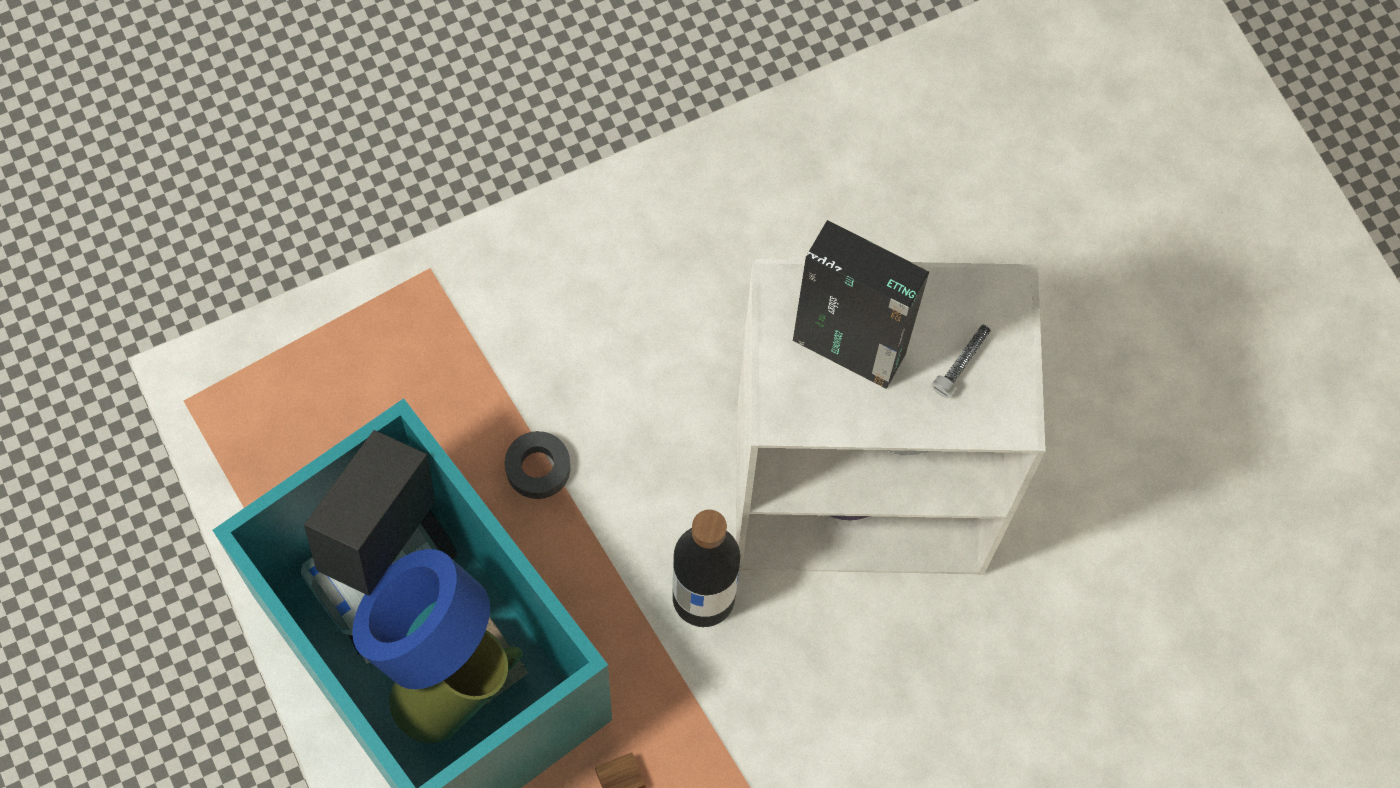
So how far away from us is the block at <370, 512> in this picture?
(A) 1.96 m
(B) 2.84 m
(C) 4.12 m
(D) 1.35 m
A
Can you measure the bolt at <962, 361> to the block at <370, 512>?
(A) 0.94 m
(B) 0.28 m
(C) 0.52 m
C
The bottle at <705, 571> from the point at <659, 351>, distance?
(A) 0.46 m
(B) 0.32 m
B
